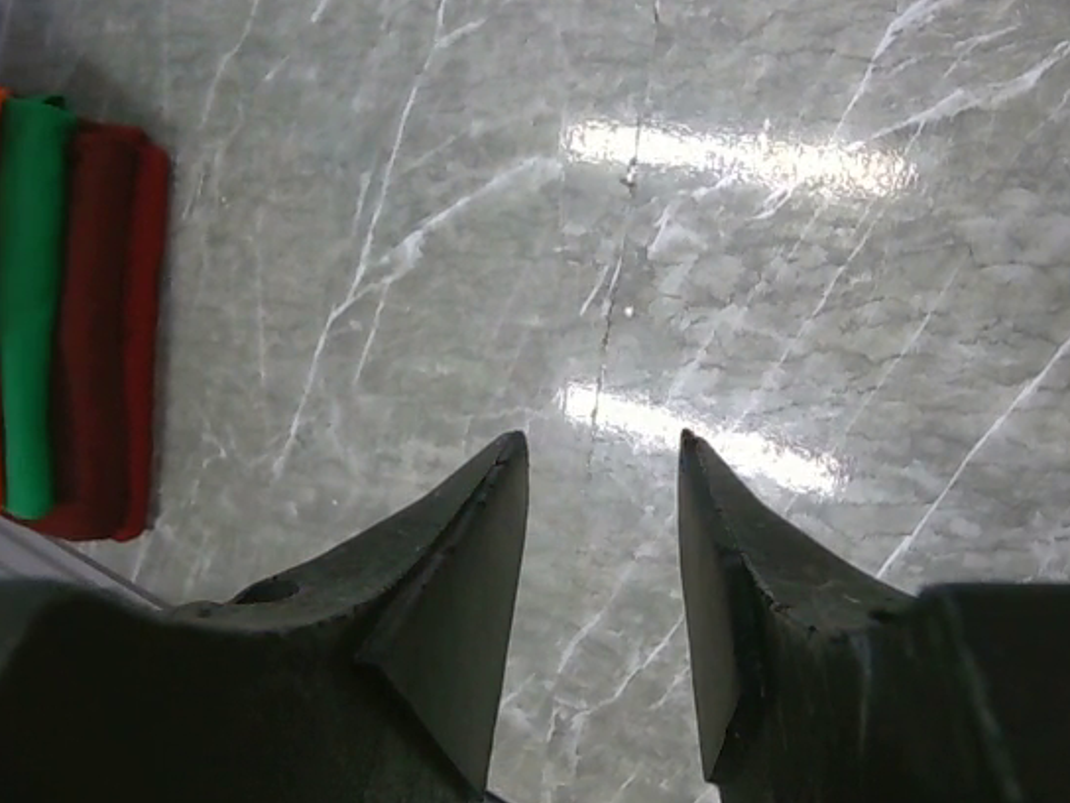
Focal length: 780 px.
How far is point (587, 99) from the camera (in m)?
0.323
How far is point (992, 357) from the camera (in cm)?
26.2
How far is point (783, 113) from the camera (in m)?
0.286
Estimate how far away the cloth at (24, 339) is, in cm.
43.5
